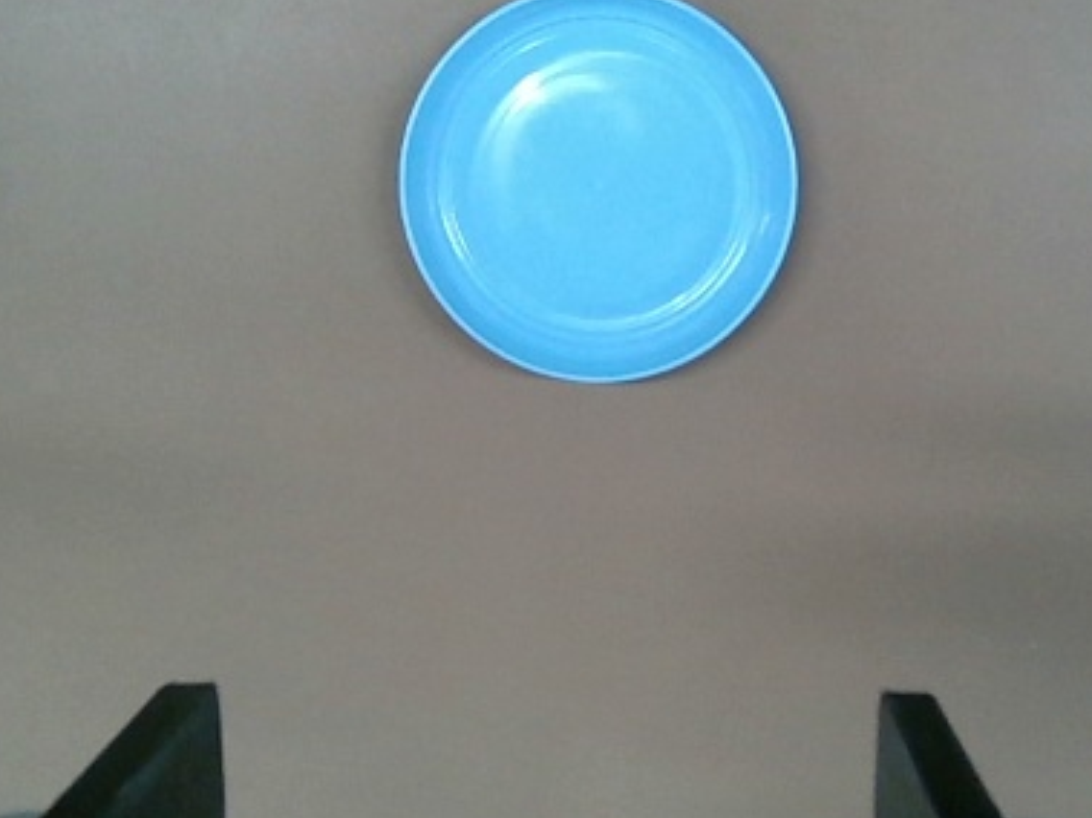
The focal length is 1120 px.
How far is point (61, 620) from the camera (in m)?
0.624
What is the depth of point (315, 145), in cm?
58.3
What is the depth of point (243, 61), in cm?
57.8
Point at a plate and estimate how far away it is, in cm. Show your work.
Pixel: (597, 151)
Edge pixels: (401, 182), (796, 182)
Span in pixels = 796 - 401 = 395 px
Actual span: about 19.9 cm
Depth = focal length * actual span / span in pixels = 1120 * 19.9 / 395 = 56.4 cm
